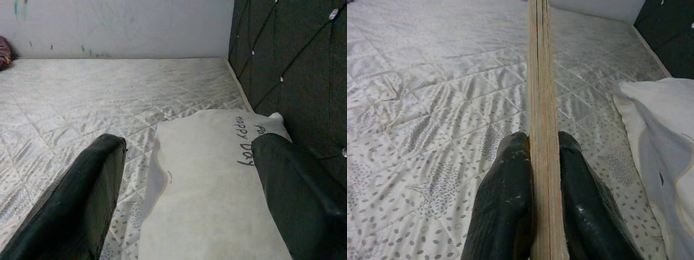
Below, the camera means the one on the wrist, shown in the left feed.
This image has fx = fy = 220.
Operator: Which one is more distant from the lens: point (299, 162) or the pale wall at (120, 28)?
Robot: The pale wall at (120, 28) is more distant.
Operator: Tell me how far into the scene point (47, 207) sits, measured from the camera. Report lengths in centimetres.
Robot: The depth is 5.6 cm.
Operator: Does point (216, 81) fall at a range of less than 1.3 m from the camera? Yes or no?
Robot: Yes.
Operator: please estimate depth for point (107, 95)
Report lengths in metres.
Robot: Close to 0.916 m.
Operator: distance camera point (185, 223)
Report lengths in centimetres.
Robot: It's roughly 30.4 cm from the lens.
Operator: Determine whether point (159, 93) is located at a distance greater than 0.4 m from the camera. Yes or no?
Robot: Yes.
